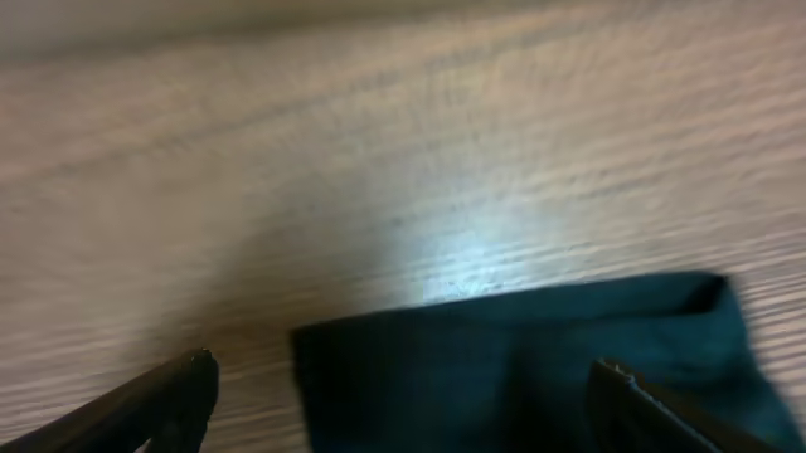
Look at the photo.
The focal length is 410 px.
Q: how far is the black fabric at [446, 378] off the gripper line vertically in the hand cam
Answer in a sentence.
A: In the wrist camera image, the vertical offset of the black fabric at [446, 378] from the gripper's pointing line is 3.2 centimeters down.
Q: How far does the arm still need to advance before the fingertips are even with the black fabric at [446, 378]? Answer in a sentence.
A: To be level with the black fabric at [446, 378], the gripper must still advance 2.8 centimeters.
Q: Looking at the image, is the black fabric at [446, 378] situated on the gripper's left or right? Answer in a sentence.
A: In the photo, the black fabric at [446, 378] is found to the right of the gripper.
